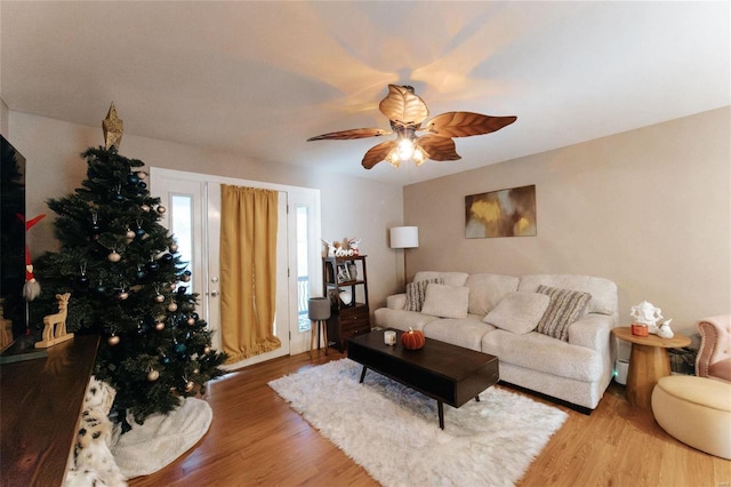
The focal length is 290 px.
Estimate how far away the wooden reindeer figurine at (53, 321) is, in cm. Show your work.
Edge pixels: (56, 295), (56, 345)
Real size ≈ 28.9 cm
Apparent size = 345 − 295 = 50 px
Depth = focal length × real size ÷ apparent size = 290 × 28.9 ÷ 50 = 167.6 cm
